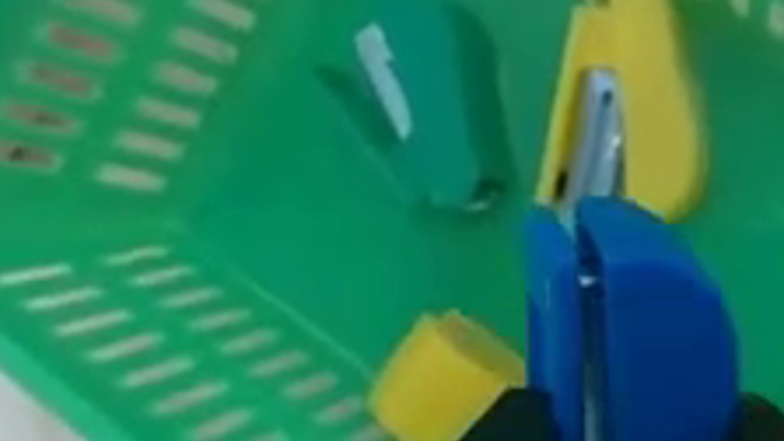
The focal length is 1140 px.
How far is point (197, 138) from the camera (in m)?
0.214
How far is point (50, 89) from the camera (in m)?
0.182
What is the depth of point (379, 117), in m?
0.199
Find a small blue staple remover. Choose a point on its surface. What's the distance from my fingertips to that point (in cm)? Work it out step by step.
Where the fingertips would meet: at (639, 438), depth ≈ 10.9 cm
Small blue staple remover: at (631, 362), depth ≈ 9.4 cm
Ahead = object depth - fingertip depth = 9.4 - 10.9 = -1.5 cm
Right of the fingertips ≈ -0.2 cm
Down from the fingertips ≈ -0.9 cm
Straight-line distance = √(ahead² + right² + down²) = √((-1.5)² + (-0.2)² + (-0.9)²) = 1.8 cm
